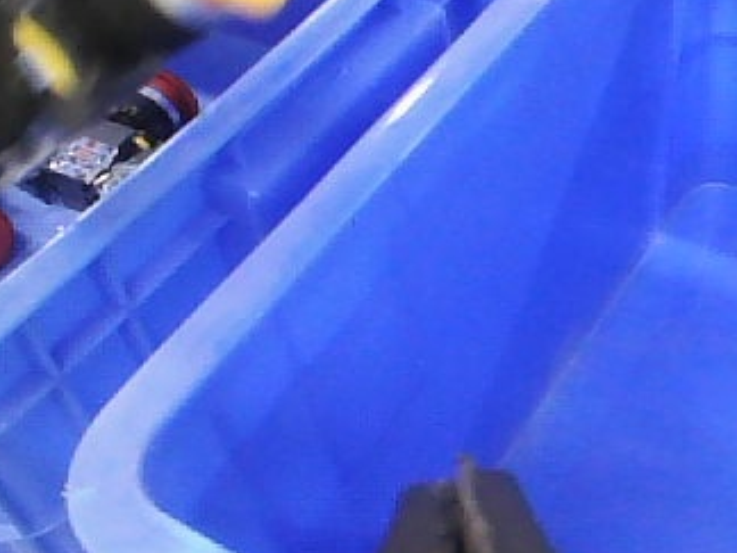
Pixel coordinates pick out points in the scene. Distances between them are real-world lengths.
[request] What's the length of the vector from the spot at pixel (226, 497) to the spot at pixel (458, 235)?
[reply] around 106 millimetres
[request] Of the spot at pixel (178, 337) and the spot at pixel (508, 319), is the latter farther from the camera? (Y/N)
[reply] Y
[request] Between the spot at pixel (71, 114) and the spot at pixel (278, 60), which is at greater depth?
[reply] the spot at pixel (278, 60)
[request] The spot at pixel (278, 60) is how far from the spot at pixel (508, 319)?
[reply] around 117 millimetres
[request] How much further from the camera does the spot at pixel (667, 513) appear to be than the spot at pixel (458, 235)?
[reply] around 57 millimetres
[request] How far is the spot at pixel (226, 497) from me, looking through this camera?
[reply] around 272 millimetres
